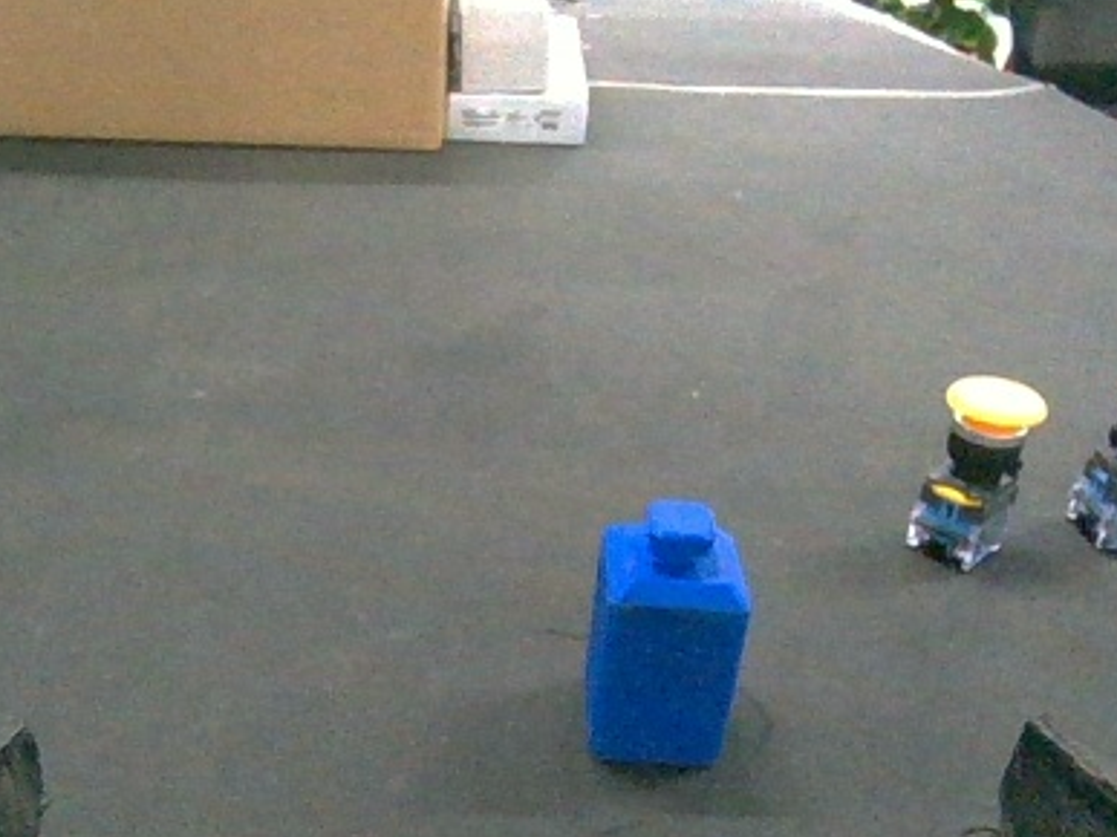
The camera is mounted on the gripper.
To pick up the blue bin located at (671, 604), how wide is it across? 4.8 centimetres
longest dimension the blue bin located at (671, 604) 9.3 centimetres
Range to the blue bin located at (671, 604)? 37.1 centimetres
